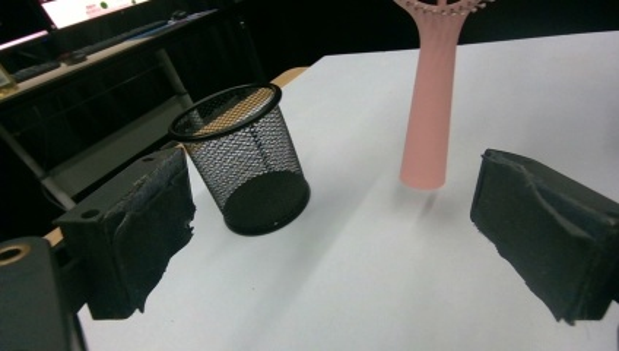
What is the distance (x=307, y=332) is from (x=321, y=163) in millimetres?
176

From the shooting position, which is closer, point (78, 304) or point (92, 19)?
point (78, 304)

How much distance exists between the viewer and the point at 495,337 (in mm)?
159

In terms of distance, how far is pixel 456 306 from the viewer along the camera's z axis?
0.578ft

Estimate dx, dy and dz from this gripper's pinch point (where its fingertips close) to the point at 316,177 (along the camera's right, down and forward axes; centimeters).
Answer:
(-0.4, 0.0, 19.8)

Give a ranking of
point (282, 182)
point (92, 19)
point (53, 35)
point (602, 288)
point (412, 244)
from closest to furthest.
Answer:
point (602, 288) → point (412, 244) → point (282, 182) → point (53, 35) → point (92, 19)

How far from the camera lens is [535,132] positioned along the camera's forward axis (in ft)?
0.912

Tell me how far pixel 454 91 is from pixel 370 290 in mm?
281

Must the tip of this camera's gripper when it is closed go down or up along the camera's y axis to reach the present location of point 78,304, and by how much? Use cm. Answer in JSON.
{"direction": "down", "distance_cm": 2.4}

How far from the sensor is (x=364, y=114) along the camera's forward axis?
1.267 ft

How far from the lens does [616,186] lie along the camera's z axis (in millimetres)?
212

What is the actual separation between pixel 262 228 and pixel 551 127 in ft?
0.876

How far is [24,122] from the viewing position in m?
1.323

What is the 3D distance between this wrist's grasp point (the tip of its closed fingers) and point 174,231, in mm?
55

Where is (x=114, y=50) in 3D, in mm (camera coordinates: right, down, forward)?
(-677, -434, 1091)

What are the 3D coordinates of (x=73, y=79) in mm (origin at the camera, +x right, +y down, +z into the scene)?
(-677, -275, 902)

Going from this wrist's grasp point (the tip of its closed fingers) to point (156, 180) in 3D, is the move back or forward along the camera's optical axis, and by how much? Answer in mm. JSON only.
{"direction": "back", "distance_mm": 32}

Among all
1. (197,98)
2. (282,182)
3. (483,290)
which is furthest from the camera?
(197,98)

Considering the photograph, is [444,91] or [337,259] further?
[337,259]

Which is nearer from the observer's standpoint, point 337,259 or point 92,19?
point 337,259

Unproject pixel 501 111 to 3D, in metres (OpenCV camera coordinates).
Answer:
(0.192, -0.064, 0.316)

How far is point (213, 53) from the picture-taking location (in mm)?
1908

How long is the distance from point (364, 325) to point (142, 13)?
1.847m

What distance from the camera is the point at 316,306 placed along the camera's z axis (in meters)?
0.199

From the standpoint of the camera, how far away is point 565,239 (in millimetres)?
65

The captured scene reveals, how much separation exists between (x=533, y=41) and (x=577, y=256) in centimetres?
48.5

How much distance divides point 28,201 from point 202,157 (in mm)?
1555
